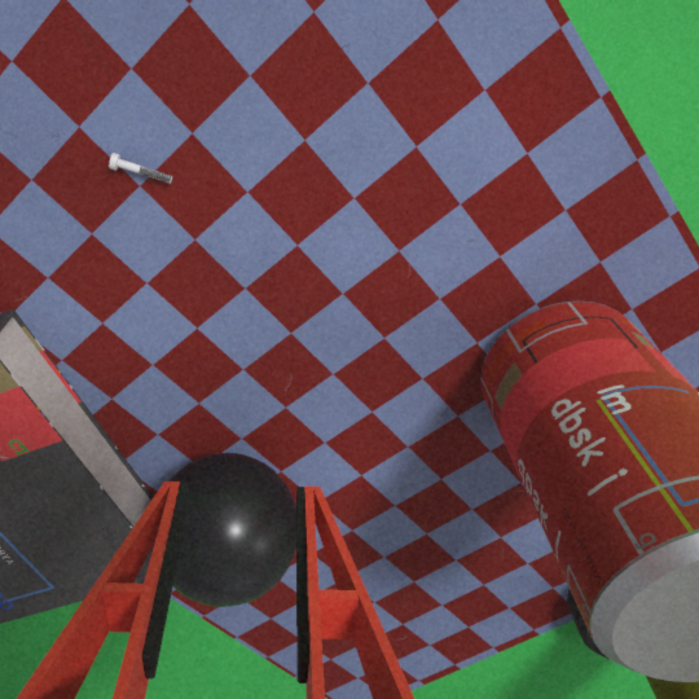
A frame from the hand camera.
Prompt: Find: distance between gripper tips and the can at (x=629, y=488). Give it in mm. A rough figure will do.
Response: Roughly 108 millimeters.

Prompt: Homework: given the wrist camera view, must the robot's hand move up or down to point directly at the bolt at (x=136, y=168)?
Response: Needs to go up.

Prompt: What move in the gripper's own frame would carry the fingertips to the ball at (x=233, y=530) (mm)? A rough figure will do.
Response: Shift 11 millimeters left, 87 millimeters down and 68 millimeters forward.

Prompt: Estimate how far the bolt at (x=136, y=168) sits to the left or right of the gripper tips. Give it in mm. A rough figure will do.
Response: That's 44 millimeters left.

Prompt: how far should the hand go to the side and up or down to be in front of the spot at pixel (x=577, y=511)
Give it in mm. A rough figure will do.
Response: 95 millimeters right and 33 millimeters down, then it's aligned.

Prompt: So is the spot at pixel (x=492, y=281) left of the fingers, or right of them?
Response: It's right for the spot at pixel (x=492, y=281).

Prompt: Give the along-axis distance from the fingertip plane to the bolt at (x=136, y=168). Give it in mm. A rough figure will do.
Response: Approximately 117 millimeters.

